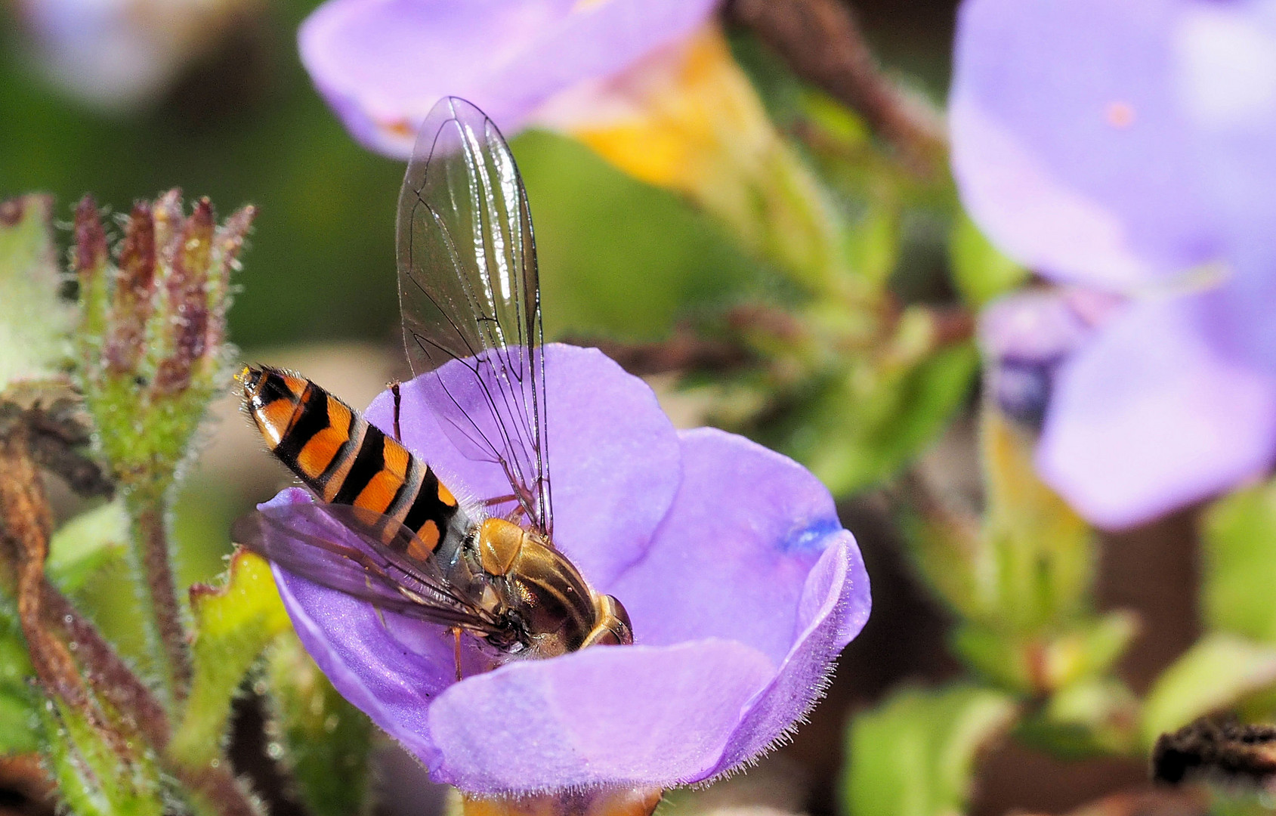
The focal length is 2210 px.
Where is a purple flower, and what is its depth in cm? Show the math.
Pixel: (681, 590)
Opposite edges: (335, 682), (850, 534)
Size in the image = √((850 − 335)² + (682 − 534)²) = 536 px
Physical size ≈ 1.1 cm
Depth = focal length × physical size ÷ size in the image = 2210 × 1.1 ÷ 536 = 4.5 cm
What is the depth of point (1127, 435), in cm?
5.8
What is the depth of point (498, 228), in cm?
5.3
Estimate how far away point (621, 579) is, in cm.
5.1
